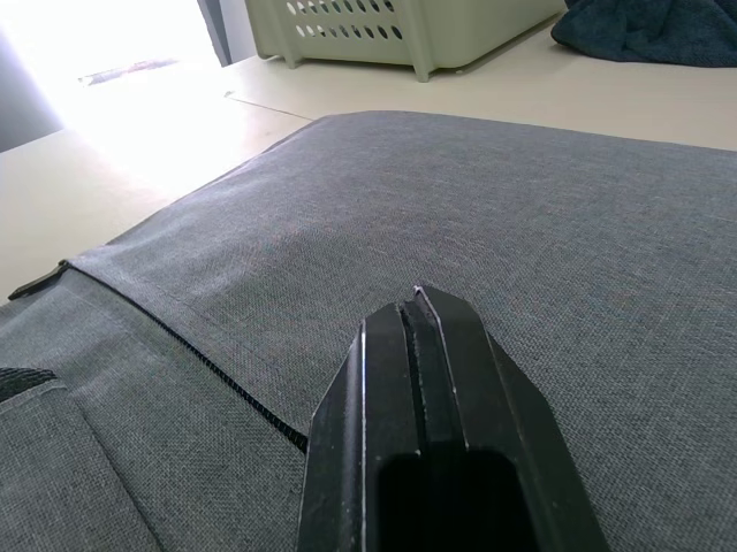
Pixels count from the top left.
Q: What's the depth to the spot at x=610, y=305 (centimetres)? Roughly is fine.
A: 10 centimeters
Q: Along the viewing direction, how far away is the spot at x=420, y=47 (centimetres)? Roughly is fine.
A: 40 centimeters
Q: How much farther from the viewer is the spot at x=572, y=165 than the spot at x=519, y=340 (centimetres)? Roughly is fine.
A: 6 centimeters
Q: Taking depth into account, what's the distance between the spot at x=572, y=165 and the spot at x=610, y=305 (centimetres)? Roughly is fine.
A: 8 centimeters
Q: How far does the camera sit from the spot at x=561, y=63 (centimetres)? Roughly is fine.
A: 36 centimeters
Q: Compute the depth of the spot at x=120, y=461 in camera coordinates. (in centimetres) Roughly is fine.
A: 10 centimeters
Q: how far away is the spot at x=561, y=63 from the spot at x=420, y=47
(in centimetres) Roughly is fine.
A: 12 centimeters
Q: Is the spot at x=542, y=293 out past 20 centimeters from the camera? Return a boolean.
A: false
